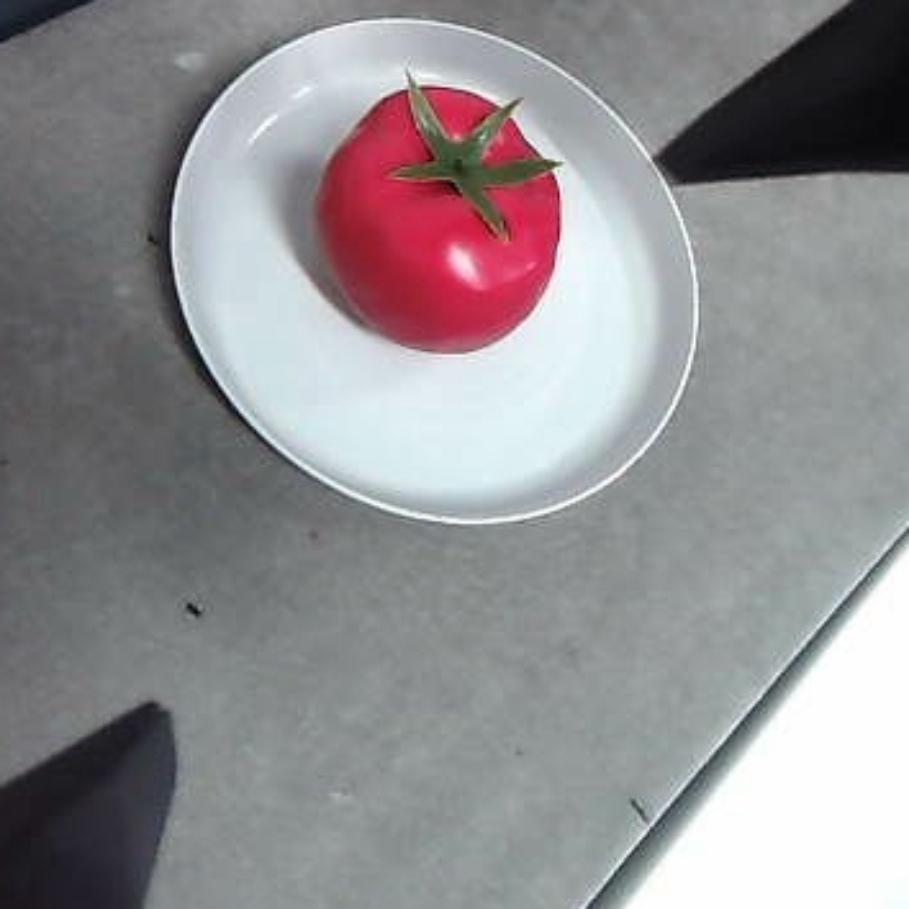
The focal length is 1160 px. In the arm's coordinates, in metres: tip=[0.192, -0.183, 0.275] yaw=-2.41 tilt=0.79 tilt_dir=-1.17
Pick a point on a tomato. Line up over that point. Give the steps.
Tomato: pixel (440, 216)
Going straight down, the gripper lands at: (301, 852)
Offset right in the picture ≈ 0.019 m
Offset up in the picture ≈ 0.181 m
Picture right, in the arm's axes = (cos(yaw), sin(yaw)) = (cos(-2.41), sin(-2.41)) = (-0.744, -0.668)
Picture up, in the arm's axes = (-sin(yaw), cos(yaw)) = (0.668, -0.744)
Move = offset right * picture right + offset up * picture up = 0.019 * (-0.744, -0.668) + 0.181 * (0.668, -0.744) = (0.107, -0.147) m
New position = tip + move = (0.192, -0.183) + (0.107, -0.147) = (0.299, -0.330) m
Distance to move = sqrt(0.107^2 + (-0.147)^2) = 0.182 m
Already lined up (within 0.02 m)? 0.182 >= 0.02, so no
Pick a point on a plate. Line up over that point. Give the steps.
Plate: pixel (573, 435)
Going straight down, the gripper lands at: (301, 852)
Offset right in the picture ≈ 0.083 m
Offset up in the picture ≈ 0.142 m
Picture right, in the arm's axes = (cos(yaw), sin(yaw)) = (cos(-2.41), sin(-2.41)) = (-0.744, -0.668)
Picture up, in the arm's axes = (-sin(yaw), cos(yaw)) = (0.668, -0.744)
Move = offset right * picture right + offset up * picture up = 0.083 * (-0.744, -0.668) + 0.142 * (0.668, -0.744) = (0.033, -0.161) m
New position = tip + move = (0.192, -0.183) + (0.033, -0.161) = (0.225, -0.344) m
Distance to move = sqrt(0.033^2 + (-0.161)^2) = 0.164 m
Already lined up (within 0.02 m)? 0.164 >= 0.02, so no
